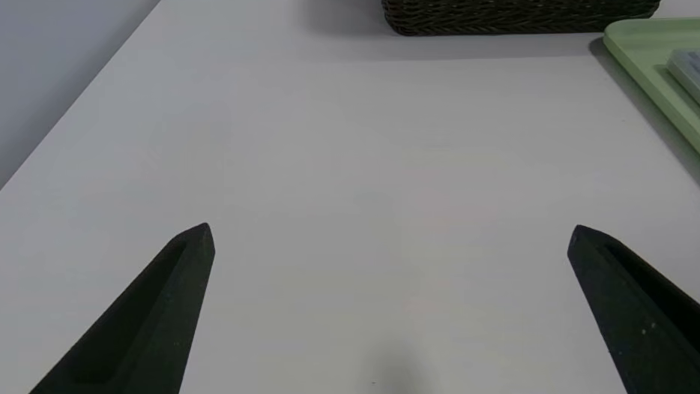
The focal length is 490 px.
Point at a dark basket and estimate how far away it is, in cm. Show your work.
Pixel: (435, 6)
Edge pixels: (384, 6), (657, 6)
Span in pixels = 657 - 384 = 273 px
Physical span ≈ 23.5 cm
Depth = focal length · physical span / span in pixels = 490 · 23.5 / 273 = 42.2 cm
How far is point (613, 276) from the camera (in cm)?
10.1
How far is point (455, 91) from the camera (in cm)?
36.5
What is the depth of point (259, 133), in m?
0.335
